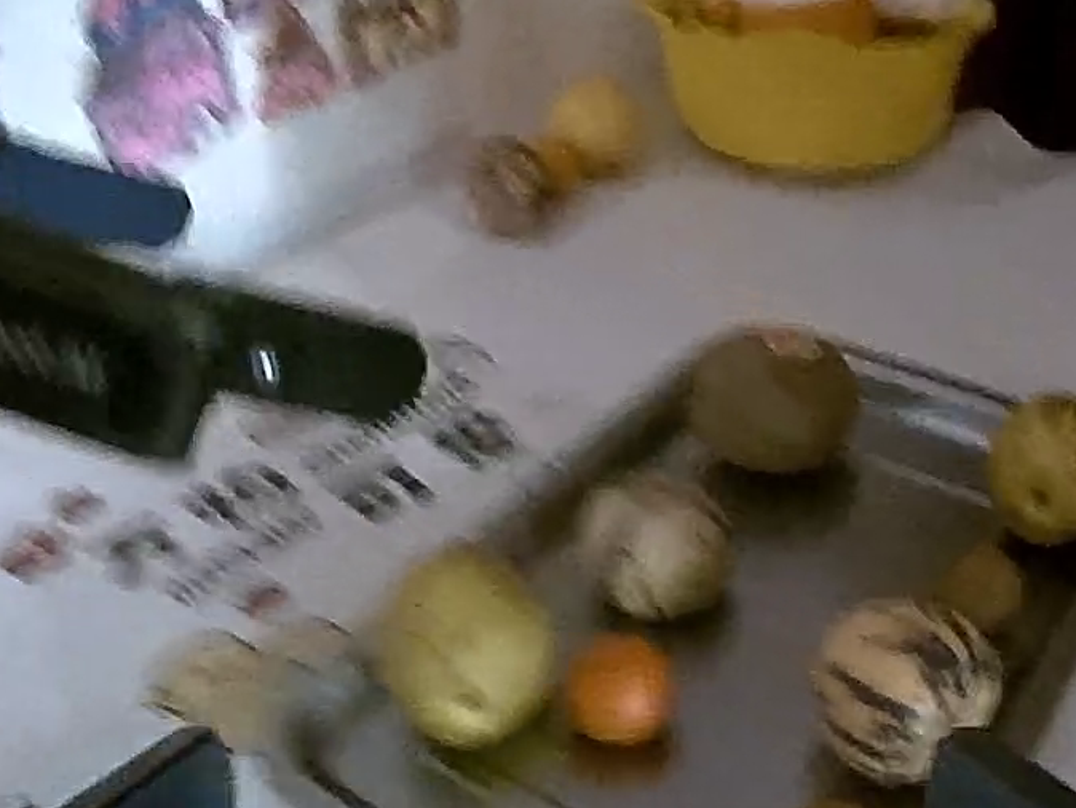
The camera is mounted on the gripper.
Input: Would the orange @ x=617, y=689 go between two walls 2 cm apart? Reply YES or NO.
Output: NO
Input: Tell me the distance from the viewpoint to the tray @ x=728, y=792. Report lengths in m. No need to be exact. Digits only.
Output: 0.34
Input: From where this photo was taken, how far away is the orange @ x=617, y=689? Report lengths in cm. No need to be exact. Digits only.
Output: 34
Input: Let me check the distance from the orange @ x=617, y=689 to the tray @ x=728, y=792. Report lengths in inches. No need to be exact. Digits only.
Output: 2
